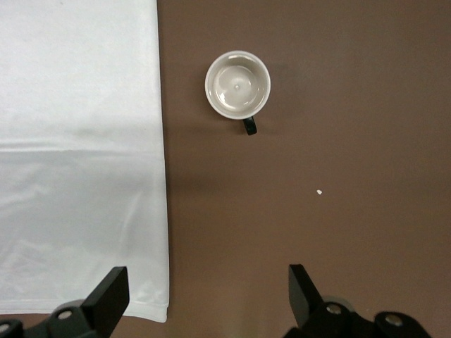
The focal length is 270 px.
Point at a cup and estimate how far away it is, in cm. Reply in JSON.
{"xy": [237, 79], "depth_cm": 46.6}
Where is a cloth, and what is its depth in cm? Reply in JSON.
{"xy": [83, 183], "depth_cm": 52.6}
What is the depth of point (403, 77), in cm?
45.7
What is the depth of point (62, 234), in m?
0.557
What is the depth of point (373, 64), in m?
0.454
